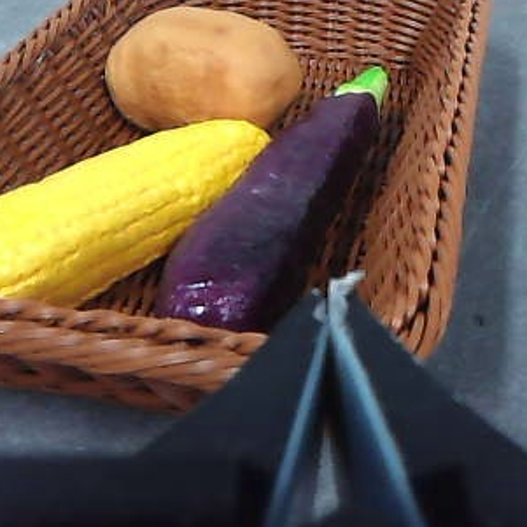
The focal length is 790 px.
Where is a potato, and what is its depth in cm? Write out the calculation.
Pixel: (188, 65)
Opposite edges: (105, 69), (298, 66)
Size in the image = √((298 − 105)² + (69 − 66)²) = 193 px
Physical size ≈ 8.5 cm
Distance from the camera = focal length × physical size ÷ size in the image = 790 × 8.5 ÷ 193 = 34.8 cm
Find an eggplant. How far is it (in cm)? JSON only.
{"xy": [238, 267], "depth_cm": 23.5}
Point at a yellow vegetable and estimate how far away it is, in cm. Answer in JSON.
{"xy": [58, 237], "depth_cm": 24.9}
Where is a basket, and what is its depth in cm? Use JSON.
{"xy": [351, 9], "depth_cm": 42.4}
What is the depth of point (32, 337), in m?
0.196
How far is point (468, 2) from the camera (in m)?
0.365
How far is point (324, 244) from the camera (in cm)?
30.8
